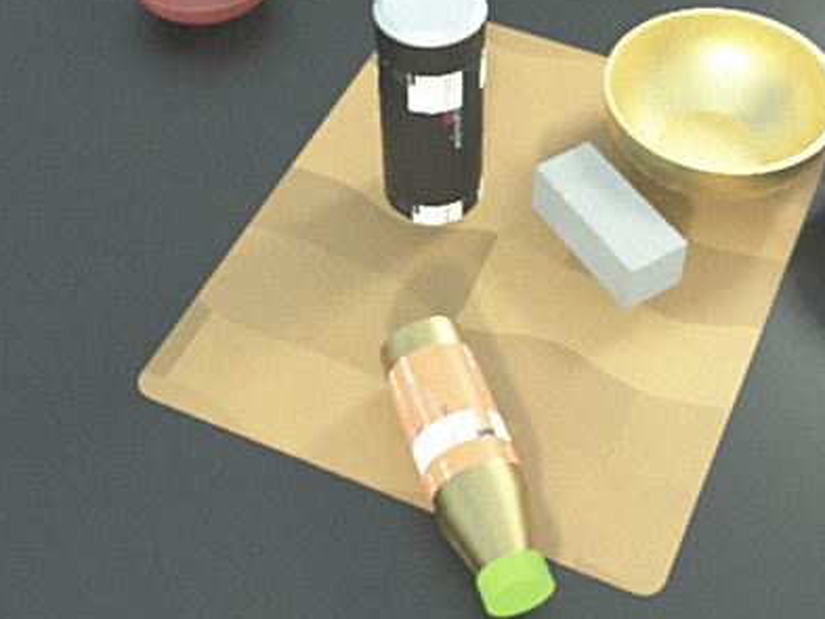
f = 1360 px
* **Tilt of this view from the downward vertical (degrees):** 37
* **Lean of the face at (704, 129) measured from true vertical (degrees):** 90
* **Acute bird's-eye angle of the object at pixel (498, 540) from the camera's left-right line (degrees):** 72
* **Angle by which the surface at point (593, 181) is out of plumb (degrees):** 90
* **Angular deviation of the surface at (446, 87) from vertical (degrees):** 0
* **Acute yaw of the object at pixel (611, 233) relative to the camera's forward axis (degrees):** 29
